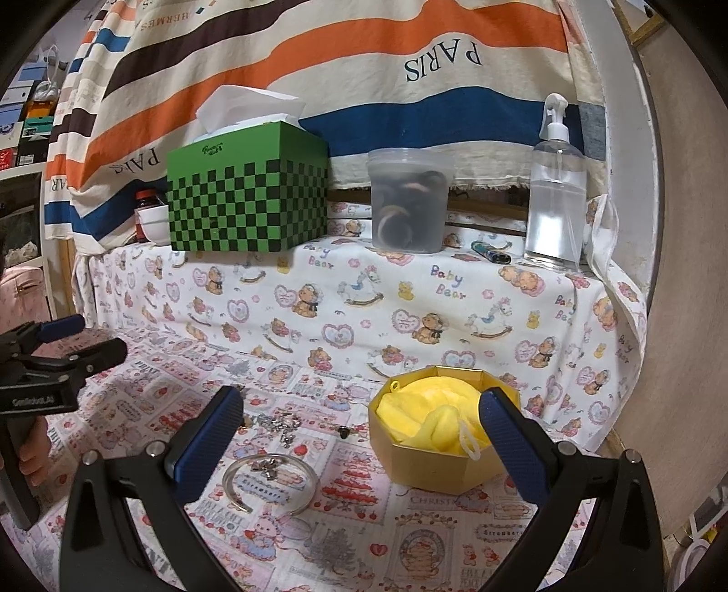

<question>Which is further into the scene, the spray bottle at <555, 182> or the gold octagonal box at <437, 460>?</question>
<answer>spray bottle</answer>
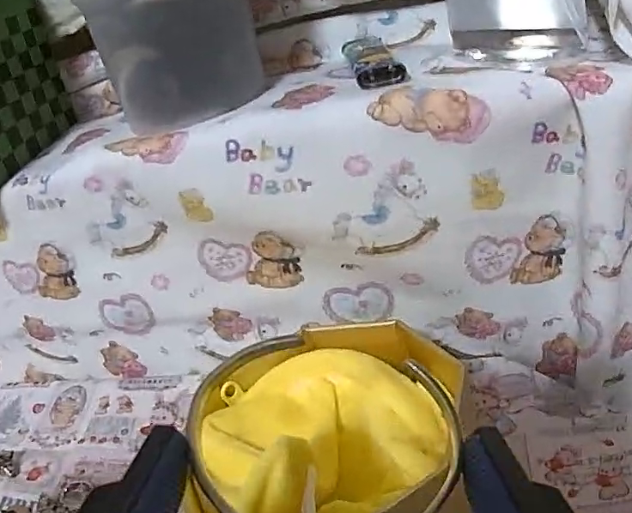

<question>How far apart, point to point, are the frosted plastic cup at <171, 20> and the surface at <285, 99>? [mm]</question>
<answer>65</answer>
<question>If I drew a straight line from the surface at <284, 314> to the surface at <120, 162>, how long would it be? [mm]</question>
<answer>114</answer>
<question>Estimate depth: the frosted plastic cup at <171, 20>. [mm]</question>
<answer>216</answer>
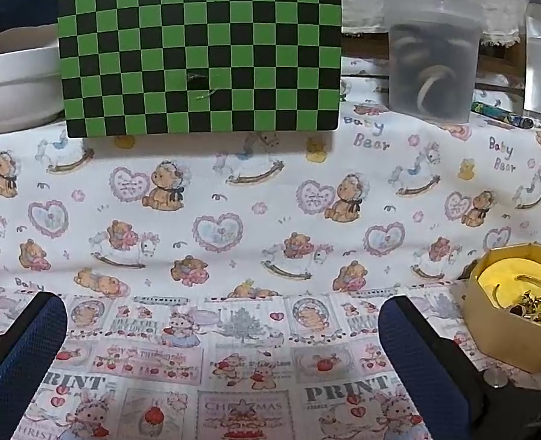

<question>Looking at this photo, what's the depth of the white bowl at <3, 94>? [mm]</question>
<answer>196</answer>
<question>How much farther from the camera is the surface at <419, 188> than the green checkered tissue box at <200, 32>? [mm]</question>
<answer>89</answer>
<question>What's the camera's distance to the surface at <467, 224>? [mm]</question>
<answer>297</answer>
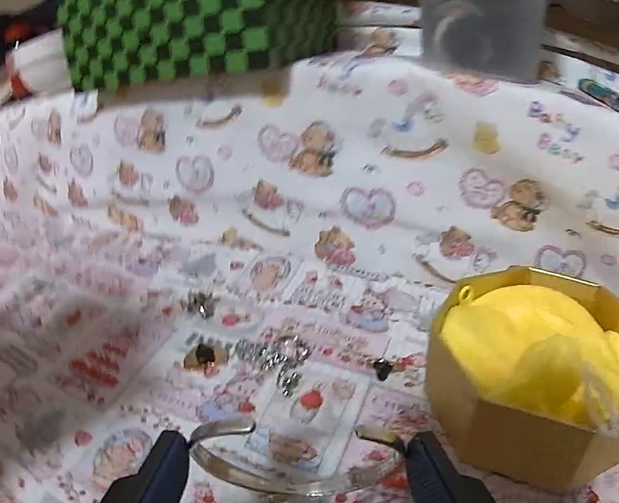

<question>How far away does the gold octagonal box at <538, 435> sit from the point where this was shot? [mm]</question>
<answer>127</answer>
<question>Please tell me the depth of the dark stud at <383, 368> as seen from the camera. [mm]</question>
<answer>203</answer>
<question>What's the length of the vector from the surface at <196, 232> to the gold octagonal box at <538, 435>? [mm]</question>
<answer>285</answer>
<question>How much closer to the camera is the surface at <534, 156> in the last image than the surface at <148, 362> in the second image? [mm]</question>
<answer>104</answer>
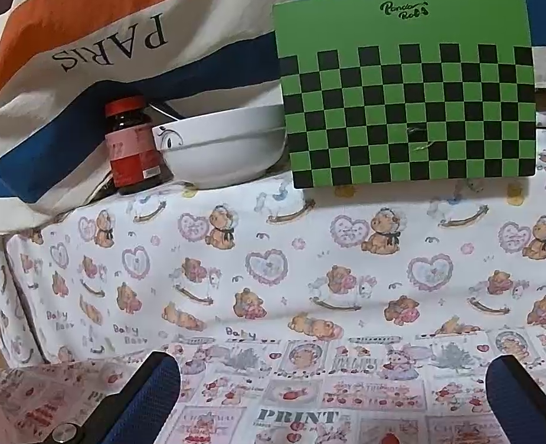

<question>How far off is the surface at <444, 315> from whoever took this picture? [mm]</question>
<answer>268</answer>
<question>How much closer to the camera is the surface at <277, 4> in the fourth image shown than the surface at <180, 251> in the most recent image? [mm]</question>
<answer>101</answer>
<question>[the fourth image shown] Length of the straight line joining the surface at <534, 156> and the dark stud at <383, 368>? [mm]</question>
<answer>144</answer>
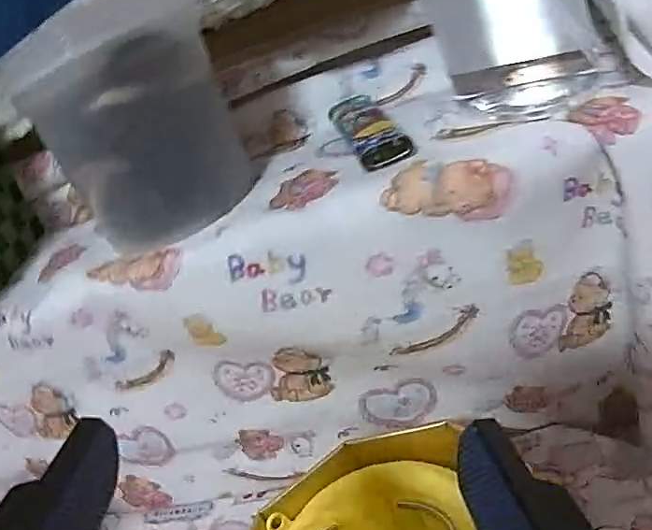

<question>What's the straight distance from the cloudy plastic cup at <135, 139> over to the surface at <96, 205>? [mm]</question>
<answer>37</answer>
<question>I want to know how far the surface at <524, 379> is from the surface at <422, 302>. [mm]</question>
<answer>65</answer>
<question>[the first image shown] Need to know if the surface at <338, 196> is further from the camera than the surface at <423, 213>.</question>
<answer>Yes.</answer>
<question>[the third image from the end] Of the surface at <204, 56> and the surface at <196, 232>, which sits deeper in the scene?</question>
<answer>surface at <196, 232></answer>
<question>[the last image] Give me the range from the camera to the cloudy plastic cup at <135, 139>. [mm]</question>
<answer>214</answer>
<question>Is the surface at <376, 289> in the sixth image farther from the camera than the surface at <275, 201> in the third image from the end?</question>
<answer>No.</answer>
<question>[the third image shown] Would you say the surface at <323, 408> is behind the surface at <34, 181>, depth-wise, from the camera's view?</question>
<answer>No.</answer>
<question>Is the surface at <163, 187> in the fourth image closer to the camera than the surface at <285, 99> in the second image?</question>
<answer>No.</answer>
